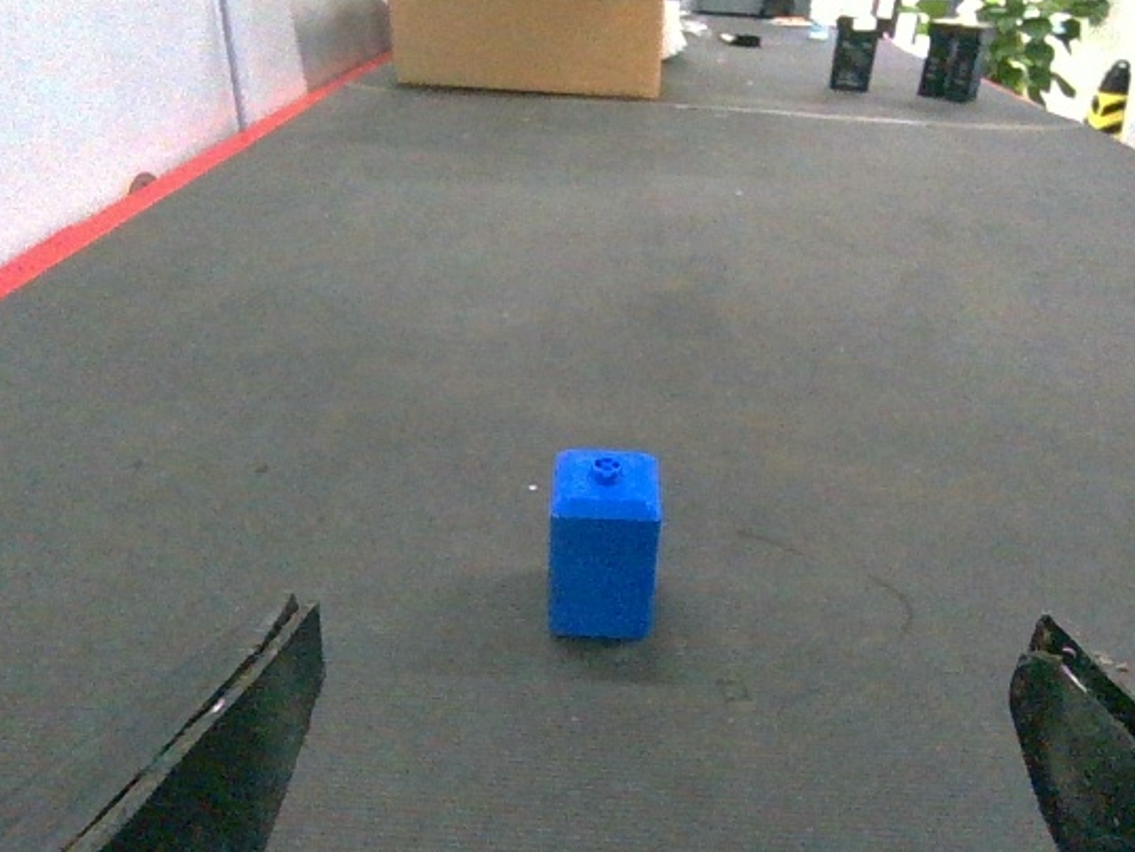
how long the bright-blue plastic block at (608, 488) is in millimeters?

83 millimetres

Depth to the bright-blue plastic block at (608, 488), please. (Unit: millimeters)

354 millimetres

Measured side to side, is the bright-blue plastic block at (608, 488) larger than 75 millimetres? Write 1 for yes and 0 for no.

0

